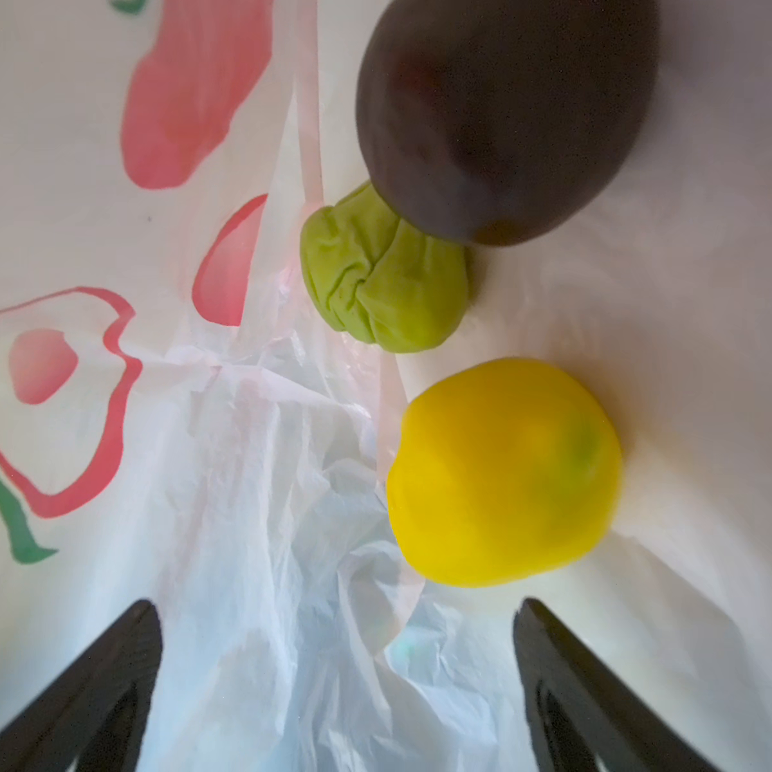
To spot the plum seen at column 506, row 113 near the end of an edge-to-edge sweep of the photo, should the sweep begin at the right or left edge?
Options: right | left
left
Would nudging the camera leftward bring the lemon seen at column 503, row 471 closer to the middle of the view?
Options: yes | no
no
